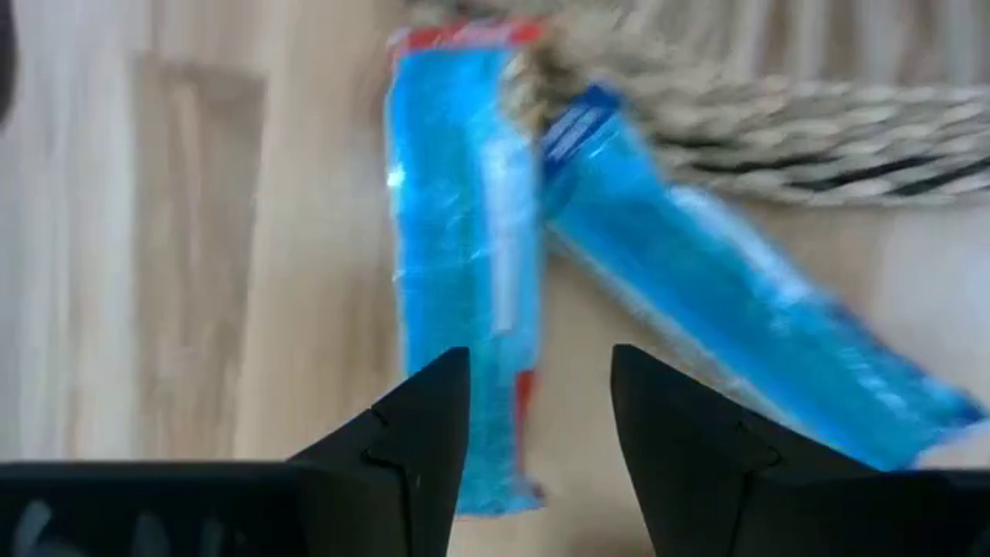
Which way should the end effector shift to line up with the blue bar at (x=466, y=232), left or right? left
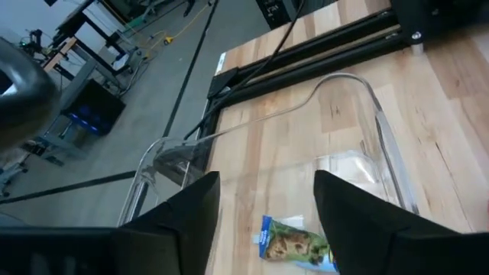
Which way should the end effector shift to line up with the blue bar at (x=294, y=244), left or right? right
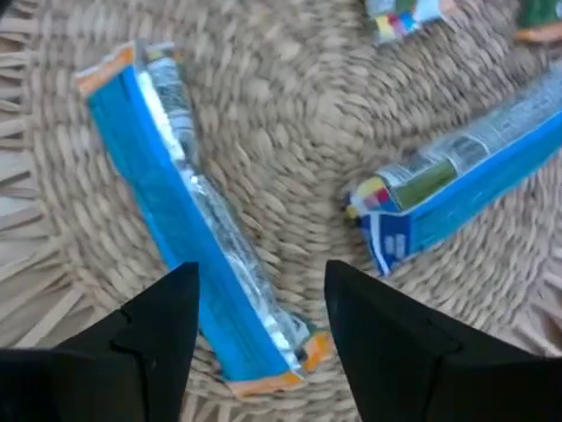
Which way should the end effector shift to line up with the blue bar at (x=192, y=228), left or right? left
